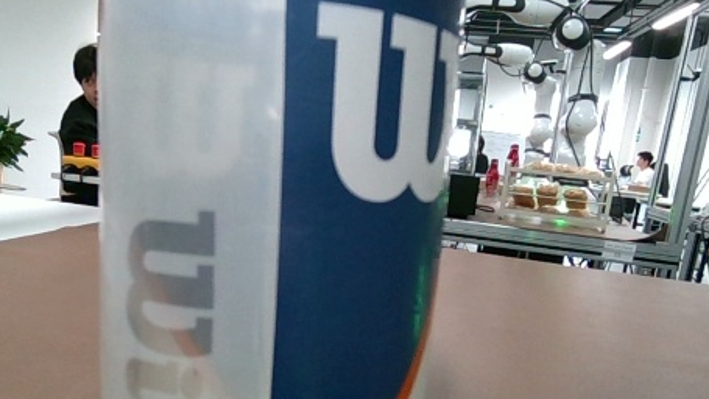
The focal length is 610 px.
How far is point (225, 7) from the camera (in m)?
0.08
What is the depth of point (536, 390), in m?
0.48
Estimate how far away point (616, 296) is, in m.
0.87
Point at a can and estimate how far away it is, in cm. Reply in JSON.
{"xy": [281, 21], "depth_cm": 8.0}
